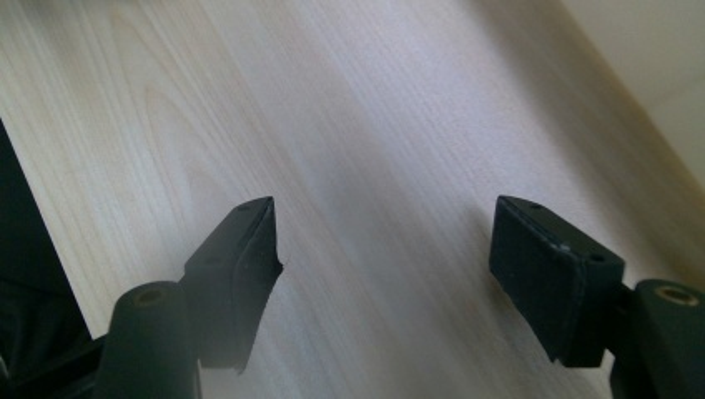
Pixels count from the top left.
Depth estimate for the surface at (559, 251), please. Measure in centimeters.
The depth is 7.0 centimeters.

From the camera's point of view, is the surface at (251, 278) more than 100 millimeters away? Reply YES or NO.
NO

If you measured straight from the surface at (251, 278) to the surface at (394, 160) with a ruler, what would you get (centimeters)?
~6.9 centimeters

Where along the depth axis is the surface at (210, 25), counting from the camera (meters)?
Depth: 0.148 meters.

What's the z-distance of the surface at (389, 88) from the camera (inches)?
Depth: 5.1 inches.

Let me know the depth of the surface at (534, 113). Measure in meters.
That's 0.120 meters.

